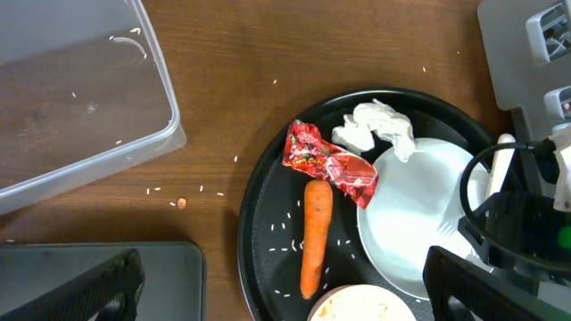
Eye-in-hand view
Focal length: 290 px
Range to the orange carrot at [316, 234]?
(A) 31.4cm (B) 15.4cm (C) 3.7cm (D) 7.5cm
A
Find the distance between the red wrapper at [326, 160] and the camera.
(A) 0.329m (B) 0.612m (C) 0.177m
A
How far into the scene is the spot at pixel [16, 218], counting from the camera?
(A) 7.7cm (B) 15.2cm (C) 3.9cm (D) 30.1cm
D
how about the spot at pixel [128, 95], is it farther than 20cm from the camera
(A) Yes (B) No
A
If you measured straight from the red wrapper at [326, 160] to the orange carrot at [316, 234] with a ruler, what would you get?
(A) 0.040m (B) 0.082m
B
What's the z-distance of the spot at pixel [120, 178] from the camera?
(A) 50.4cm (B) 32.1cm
B
